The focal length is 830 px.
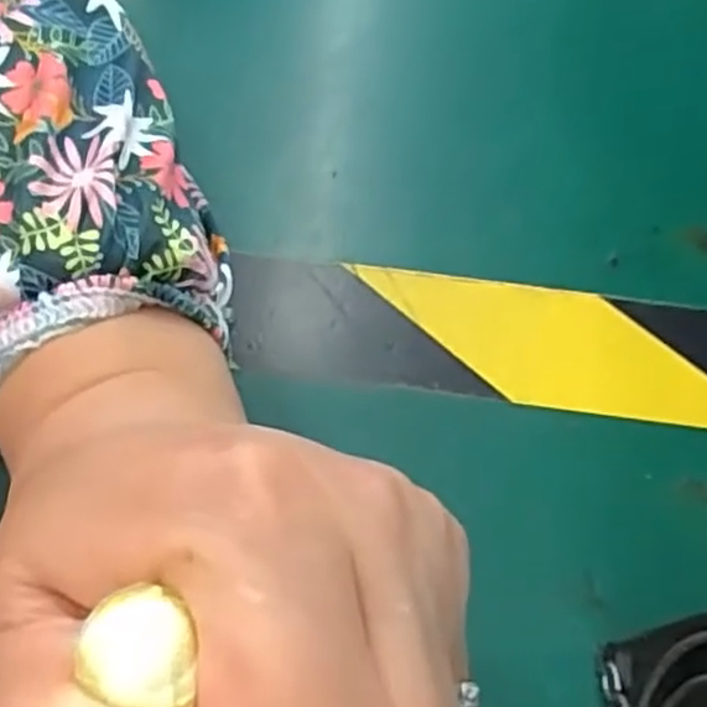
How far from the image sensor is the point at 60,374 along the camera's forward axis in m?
0.168

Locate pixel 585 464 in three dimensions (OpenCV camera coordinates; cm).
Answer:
(6.5, 3.0, 24.4)

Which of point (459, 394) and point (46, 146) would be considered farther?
point (459, 394)

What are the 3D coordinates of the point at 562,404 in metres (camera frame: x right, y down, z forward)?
(0.061, 0.014, 0.250)

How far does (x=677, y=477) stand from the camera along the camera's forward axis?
9.60 inches

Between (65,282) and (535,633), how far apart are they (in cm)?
14.7

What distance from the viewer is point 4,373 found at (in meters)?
0.173

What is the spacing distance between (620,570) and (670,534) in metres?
0.018

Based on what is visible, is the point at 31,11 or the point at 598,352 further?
the point at 598,352

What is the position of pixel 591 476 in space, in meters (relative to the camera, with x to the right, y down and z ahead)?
(0.066, 0.033, 0.242)

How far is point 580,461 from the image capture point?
0.244m

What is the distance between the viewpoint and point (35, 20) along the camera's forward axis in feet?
0.640

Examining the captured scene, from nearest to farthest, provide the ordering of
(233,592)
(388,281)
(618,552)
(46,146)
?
(233,592) → (46,146) → (618,552) → (388,281)

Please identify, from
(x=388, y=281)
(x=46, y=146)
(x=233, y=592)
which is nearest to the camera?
(x=233, y=592)

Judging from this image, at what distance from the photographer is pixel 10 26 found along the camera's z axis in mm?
192

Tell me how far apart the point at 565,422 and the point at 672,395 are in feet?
0.113

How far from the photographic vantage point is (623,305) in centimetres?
26.6

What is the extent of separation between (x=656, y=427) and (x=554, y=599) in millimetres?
60

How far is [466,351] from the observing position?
0.253 m

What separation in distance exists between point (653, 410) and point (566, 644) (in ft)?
0.237

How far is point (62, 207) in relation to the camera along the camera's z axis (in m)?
0.178

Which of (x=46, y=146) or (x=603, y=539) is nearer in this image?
(x=46, y=146)
